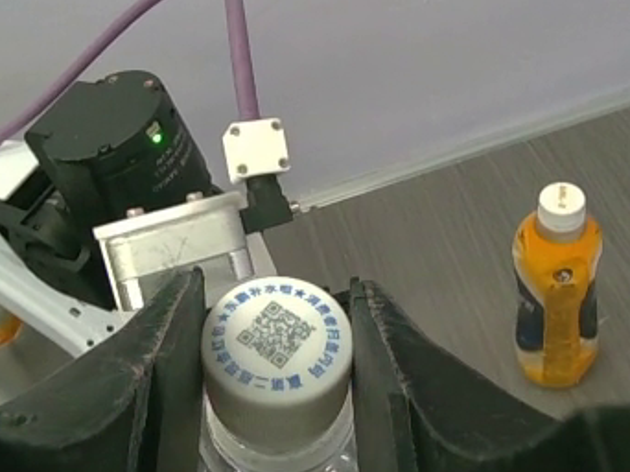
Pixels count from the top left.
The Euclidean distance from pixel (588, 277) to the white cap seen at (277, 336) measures 42.9 centimeters.
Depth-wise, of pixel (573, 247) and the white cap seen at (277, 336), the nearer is the white cap seen at (277, 336).
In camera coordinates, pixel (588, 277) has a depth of 50.8 centimeters.
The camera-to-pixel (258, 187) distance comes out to 23.2 centimeters.
